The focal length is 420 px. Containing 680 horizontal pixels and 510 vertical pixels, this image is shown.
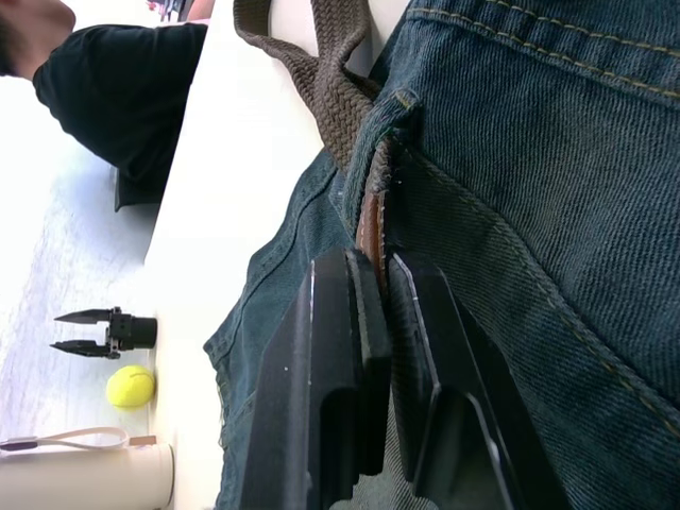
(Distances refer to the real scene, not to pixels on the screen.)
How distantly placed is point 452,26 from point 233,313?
11.06 inches

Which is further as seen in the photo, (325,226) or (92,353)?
(92,353)

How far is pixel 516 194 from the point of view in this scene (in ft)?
0.331

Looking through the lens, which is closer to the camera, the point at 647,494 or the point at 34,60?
the point at 647,494

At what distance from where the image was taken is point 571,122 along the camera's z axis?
9.4 centimetres

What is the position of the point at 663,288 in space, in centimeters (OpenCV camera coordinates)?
(6.0, 0.7, 7.5)

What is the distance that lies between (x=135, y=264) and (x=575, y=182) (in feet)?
2.875

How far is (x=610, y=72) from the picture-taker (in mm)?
87

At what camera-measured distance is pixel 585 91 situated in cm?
9.2

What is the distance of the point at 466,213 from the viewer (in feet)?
0.352

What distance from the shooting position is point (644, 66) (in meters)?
0.082

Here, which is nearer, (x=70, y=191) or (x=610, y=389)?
(x=610, y=389)

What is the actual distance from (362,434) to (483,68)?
92 mm

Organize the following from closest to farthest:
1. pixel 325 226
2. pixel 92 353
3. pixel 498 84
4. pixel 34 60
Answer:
1. pixel 498 84
2. pixel 325 226
3. pixel 92 353
4. pixel 34 60

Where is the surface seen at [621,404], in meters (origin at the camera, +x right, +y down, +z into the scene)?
(0.053, 0.028, 0.077)

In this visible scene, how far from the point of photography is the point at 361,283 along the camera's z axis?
0.074 meters

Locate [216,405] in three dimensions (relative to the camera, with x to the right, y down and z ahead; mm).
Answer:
(-105, 132, 360)

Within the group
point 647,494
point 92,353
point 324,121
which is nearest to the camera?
point 647,494

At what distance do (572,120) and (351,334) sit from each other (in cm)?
7.3

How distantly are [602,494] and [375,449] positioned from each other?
5.2 centimetres

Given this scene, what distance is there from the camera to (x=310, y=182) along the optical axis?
24.6cm

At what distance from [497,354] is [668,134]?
0.185ft

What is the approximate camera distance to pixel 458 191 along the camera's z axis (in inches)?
4.27
